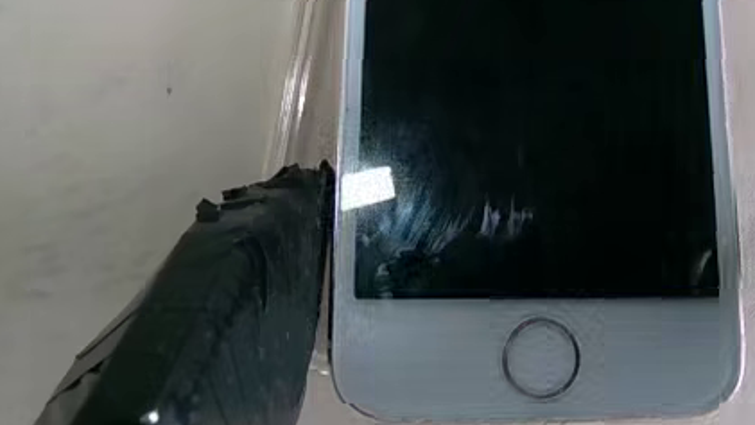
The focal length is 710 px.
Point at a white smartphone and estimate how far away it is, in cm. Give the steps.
Location: (538, 262)
Opposite edges: (345, 68), (721, 68)
Size in the image = 721 - 345 = 376 px
True size: about 5.3 cm
Distance from the camera = focal length * true size / size in the image = 710 * 5.3 / 376 = 10.0 cm
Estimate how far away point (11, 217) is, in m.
0.10
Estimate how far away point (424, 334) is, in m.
0.09
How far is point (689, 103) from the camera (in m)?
0.10
